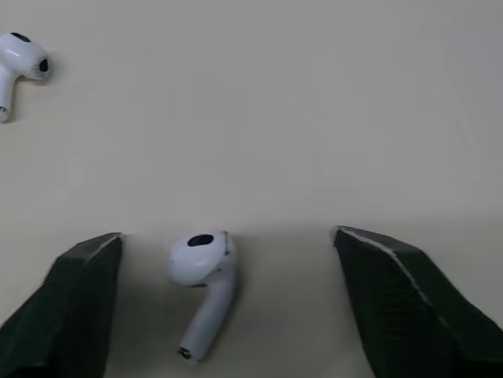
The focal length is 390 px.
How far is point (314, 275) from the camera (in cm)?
9.7
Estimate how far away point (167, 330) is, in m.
0.09
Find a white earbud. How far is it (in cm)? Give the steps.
Position in the image: (203, 258)
Edge pixels: (203, 233), (203, 356)
Apparent size = 356 - 233 = 123 px
Physical size ≈ 2.8 cm
Distance = focal length · physical size / apparent size = 390 · 2.8 / 123 = 8.9 cm
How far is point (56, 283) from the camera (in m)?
0.07
